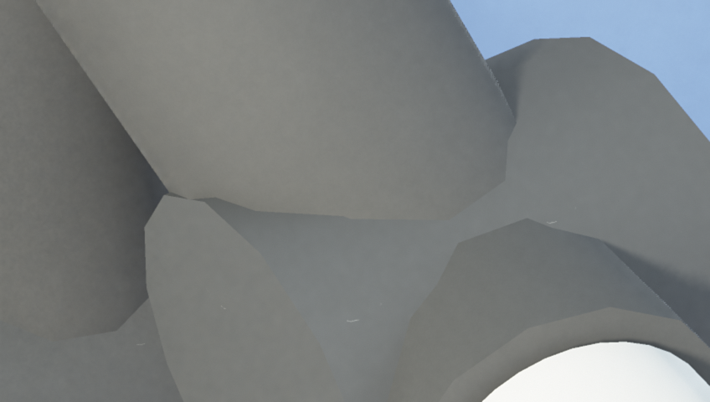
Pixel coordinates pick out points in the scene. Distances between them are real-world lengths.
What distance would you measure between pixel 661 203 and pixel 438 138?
5.6cm

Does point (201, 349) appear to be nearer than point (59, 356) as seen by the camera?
Yes

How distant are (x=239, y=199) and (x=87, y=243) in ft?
0.26

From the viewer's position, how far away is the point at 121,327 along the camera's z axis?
408 millimetres

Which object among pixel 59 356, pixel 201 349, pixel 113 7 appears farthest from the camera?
pixel 59 356

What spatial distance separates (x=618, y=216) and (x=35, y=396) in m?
0.16

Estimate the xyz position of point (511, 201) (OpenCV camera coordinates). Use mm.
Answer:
(34, 0, 325)

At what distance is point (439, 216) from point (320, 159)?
0.03 meters

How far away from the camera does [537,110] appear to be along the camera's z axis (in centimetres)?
34.3

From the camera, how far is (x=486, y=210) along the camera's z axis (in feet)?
1.06

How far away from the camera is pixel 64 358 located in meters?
0.40

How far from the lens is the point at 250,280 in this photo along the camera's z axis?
316 millimetres

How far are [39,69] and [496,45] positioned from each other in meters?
2.37

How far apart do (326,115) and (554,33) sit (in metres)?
2.44

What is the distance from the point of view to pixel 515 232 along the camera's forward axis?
31.9cm

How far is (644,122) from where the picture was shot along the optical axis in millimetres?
345

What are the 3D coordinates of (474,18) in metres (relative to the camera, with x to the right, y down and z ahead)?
(0.219, -0.335, 2.755)

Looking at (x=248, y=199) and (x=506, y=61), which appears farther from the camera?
(x=506, y=61)

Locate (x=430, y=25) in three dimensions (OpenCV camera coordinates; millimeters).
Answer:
(16, -37, 320)

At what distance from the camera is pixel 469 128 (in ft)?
1.06

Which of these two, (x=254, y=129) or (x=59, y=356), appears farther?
(x=59, y=356)

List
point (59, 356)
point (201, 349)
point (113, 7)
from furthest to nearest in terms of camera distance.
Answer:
point (59, 356) > point (201, 349) > point (113, 7)

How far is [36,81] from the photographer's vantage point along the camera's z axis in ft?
1.14
